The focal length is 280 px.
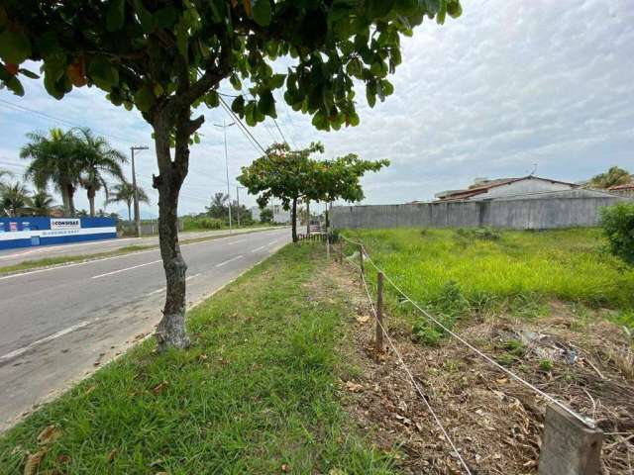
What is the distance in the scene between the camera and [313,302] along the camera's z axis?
15.3 ft

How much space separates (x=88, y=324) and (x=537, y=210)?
63.8 feet

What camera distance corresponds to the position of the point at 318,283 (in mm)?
6008

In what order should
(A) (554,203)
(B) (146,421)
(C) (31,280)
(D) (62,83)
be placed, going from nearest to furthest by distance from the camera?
1. (D) (62,83)
2. (B) (146,421)
3. (C) (31,280)
4. (A) (554,203)

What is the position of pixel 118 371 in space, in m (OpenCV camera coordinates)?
(-1.92, 1.30, 2.68)

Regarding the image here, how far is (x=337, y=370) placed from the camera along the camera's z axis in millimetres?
2607

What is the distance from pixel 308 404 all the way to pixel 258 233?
101 ft

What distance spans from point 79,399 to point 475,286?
17.7 ft

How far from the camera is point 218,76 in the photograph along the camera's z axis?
234cm

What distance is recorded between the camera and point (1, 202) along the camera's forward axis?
25.9 m

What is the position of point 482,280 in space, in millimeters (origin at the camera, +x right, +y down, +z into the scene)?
(3089, 802, 5152)

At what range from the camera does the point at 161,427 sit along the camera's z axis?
1.96 metres

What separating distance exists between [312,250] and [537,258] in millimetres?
7507

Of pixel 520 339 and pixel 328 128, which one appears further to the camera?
pixel 520 339

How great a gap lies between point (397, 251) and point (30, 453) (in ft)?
28.9

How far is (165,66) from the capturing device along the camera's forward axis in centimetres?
221

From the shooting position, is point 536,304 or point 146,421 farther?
point 536,304

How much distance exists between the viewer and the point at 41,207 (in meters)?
27.5

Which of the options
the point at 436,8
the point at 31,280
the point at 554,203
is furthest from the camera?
the point at 554,203

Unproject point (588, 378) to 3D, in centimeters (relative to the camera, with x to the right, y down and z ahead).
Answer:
(241, 125, 245)

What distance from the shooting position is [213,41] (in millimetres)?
2055

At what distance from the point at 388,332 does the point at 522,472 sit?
1841 mm

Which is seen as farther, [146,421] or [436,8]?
[146,421]
